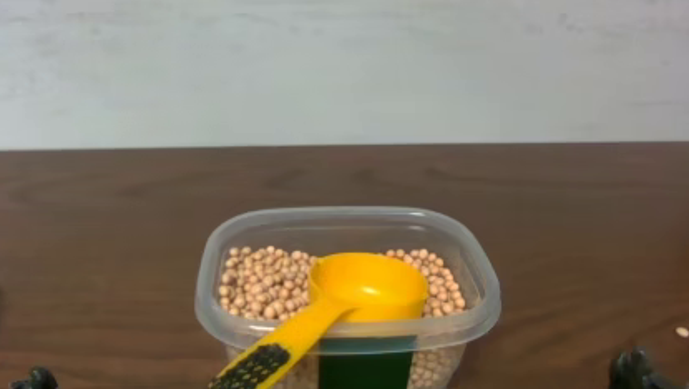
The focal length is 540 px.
- Distance of pixel <510, 93> from the lens (cm)? Roughly is fine. Format: JSON
- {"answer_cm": 63}
- Which would the camera see as farther away: pixel <573, 117> or pixel <22, 62>? Format: JSON
- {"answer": "pixel <573, 117>"}
- Find the distance between pixel <548, 187> and the camera. [cm] Roughly is fine. Format: JSON
- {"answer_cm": 56}
- Can you tell how far pixel <455, 168> is from the camera (cm)? Roughly is fine. Format: JSON
- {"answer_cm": 59}
- does pixel <483, 233> exceed 20 cm in distance from the camera
Format: JSON
- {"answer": true}
